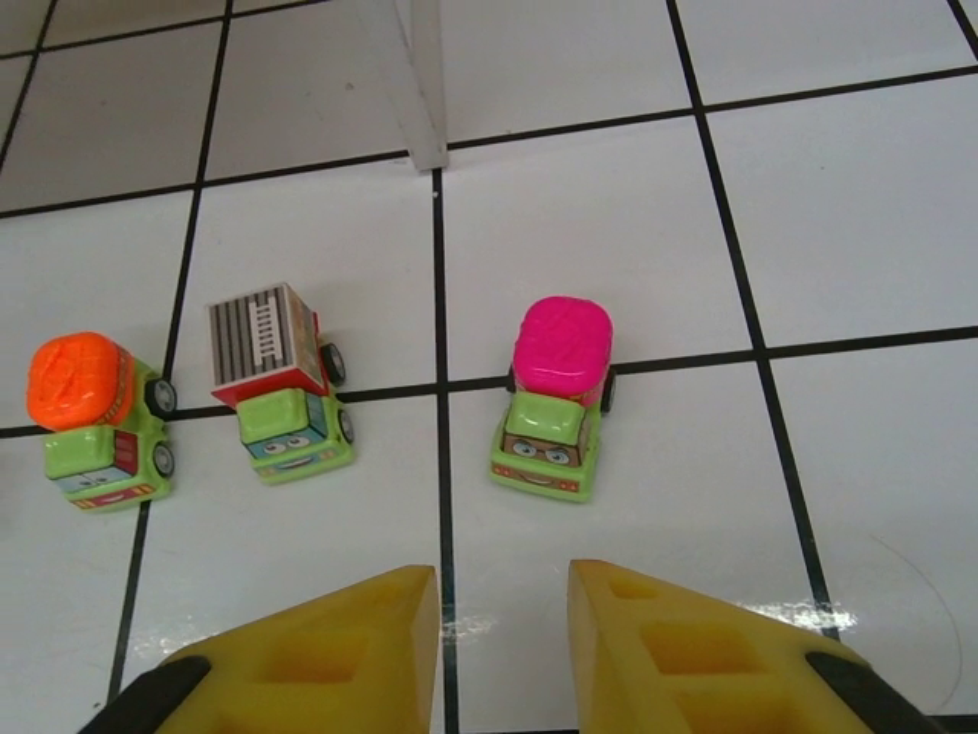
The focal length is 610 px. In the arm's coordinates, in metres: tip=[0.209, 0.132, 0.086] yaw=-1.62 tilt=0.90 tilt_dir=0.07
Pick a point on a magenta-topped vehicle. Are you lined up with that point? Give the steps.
Magenta-topped vehicle: at (553, 398)
Going straight down, the gripper lands at: (546, 617)
Offset right in the image ≈ 0.007 m
Offset up in the image ≈ 0.051 m
Image right, in the arm's axes = (cos(yaw), sin(yaw)) = (cos(-1.62), sin(-1.62)) = (-0.049, -0.999)
Image up, in the arm's axes = (-sin(yaw), cos(yaw)) = (0.999, -0.049)
Move = offset right * image right + offset up * image up = 0.007 * (-0.049, -0.999) + 0.051 * (0.999, -0.049) = (0.051, -0.009) m
Goal = tip + move = (0.209, 0.132) + (0.051, -0.009) = (0.260, 0.123) m
Length of the move = sqrt(0.051^2 + (-0.009)^2) = 0.052 m
Lined up (within 0.02 m)? 0.052 >= 0.02, so no
